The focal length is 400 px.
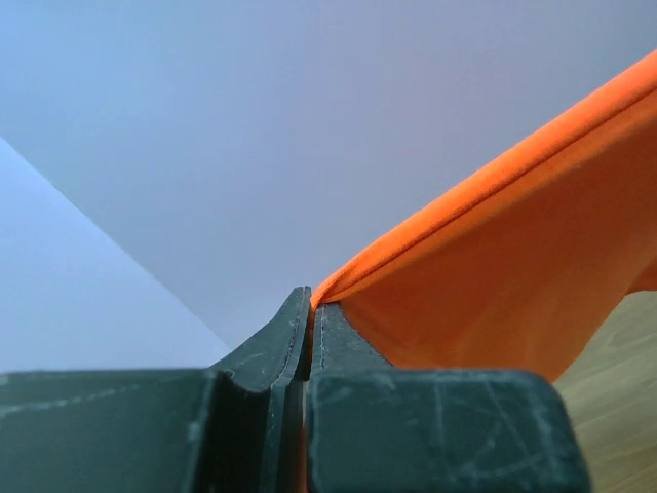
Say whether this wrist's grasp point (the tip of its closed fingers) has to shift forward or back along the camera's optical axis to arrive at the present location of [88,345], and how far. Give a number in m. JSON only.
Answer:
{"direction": "forward", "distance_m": 0.336}

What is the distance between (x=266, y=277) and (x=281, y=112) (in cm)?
30.2

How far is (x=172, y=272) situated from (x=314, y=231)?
25.7 centimetres

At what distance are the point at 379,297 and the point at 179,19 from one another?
522 mm

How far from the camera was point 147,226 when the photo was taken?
0.636 meters

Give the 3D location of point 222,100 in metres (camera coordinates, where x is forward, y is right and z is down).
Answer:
(0.562, -0.153, -0.213)

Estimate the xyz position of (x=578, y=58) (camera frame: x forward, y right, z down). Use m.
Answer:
(0.637, 0.396, -0.311)

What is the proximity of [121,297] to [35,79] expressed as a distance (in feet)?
0.986

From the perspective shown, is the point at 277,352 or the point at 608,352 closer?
the point at 277,352

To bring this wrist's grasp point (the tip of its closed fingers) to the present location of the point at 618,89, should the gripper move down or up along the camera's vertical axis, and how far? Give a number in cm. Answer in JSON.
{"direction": "up", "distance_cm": 6.0}

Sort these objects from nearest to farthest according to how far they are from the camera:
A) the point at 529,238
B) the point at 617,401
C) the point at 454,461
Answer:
the point at 454,461 → the point at 529,238 → the point at 617,401

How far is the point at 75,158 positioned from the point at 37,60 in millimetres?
124

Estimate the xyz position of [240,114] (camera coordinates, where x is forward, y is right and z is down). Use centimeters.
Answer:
(57.8, -13.1, -19.9)

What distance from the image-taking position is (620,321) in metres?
0.642

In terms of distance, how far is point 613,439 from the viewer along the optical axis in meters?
0.534

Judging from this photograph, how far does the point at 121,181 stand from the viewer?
586 millimetres

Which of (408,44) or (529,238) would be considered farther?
(408,44)

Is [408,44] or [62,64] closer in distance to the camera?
[62,64]

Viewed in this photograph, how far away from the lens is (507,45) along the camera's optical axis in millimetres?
606

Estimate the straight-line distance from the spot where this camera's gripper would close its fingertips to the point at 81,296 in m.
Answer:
0.483

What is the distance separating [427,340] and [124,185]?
0.567 metres

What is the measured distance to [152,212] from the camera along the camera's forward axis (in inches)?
24.61

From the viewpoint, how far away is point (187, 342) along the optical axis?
692 millimetres

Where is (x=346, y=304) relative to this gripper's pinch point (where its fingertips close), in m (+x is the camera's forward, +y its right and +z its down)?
(-0.027, 0.010, 0.000)

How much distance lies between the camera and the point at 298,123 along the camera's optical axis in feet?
1.983

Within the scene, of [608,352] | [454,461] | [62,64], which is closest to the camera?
[454,461]

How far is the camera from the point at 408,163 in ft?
2.231
